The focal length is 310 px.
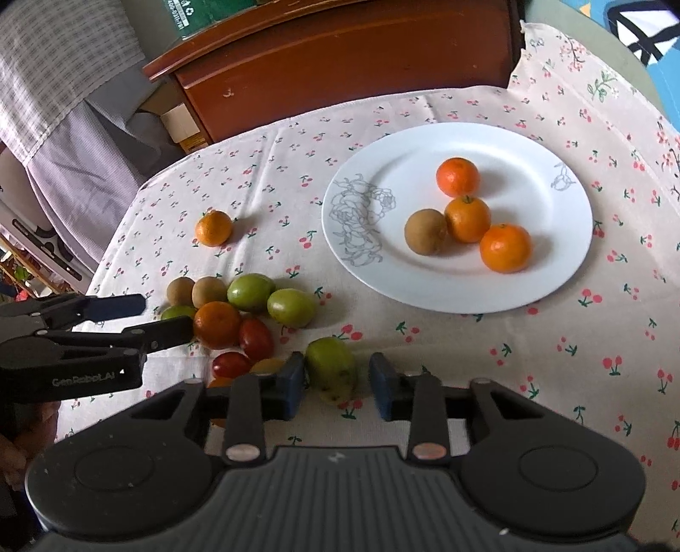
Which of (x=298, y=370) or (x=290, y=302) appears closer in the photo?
(x=298, y=370)

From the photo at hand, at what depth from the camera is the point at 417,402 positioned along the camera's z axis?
0.08 meters

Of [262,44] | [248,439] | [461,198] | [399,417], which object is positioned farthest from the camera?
[262,44]

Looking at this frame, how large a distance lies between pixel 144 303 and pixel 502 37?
0.48 meters

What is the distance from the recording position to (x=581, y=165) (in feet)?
0.68

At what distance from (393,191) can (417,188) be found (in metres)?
0.02

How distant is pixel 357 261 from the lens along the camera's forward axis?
0.653ft

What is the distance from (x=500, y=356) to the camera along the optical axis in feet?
0.49

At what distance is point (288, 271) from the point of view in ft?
0.75

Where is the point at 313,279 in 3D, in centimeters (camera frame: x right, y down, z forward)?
(-1.5, -0.4, 21.8)

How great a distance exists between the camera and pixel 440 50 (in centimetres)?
28.5

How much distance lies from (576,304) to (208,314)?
228mm

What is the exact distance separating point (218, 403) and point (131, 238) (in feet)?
1.16

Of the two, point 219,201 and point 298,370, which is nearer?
point 298,370

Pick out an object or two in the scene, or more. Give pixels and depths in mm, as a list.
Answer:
- green fruit (331, 369): 151 mm
- brown kiwi (426, 231): 183 mm
- white plate (552, 263): 159 mm
- lone orange (214, 228): 257 mm

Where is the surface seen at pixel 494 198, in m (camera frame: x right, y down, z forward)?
(0.119, -0.065, 0.209)

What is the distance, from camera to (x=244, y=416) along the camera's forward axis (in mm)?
71

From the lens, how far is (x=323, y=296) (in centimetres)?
20.7
